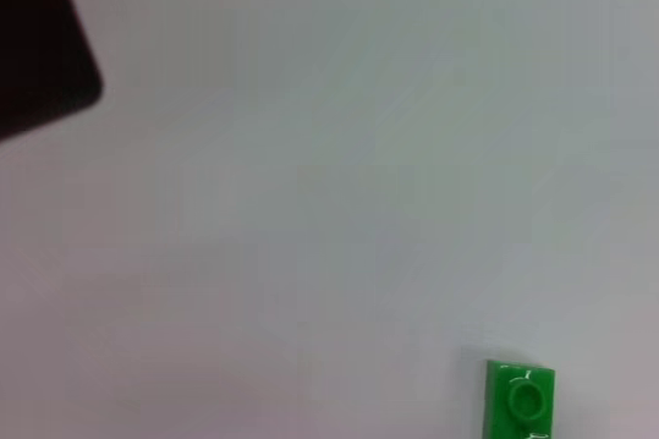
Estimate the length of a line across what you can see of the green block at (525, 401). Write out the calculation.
True size ≈ 1.7 cm
Endpoints: (484, 399), (552, 403)
Apparent size = √((552 - 484)² + (403 - 399)²) = 68 px
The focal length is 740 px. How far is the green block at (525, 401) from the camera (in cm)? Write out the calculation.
Depth = focal length × true size / apparent size = 740 × 1.7 / 68 = 18.5 cm
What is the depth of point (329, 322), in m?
0.195
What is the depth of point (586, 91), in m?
0.210
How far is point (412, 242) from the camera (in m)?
0.200
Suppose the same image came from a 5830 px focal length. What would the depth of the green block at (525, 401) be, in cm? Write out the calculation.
Depth = focal length × true size / apparent size = 5830 × 1.7 / 68 = 145.8 cm
